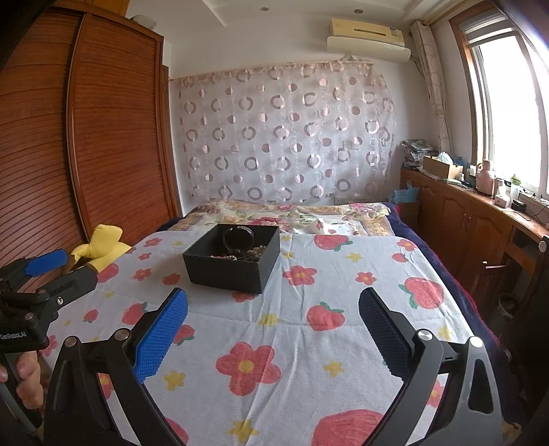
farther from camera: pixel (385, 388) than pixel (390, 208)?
Nope

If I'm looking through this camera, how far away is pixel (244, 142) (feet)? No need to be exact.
7

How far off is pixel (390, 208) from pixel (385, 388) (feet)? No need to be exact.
5

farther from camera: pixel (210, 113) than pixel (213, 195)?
Nope

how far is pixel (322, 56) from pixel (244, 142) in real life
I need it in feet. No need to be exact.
4

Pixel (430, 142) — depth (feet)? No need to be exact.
5

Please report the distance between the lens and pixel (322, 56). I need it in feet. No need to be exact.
5

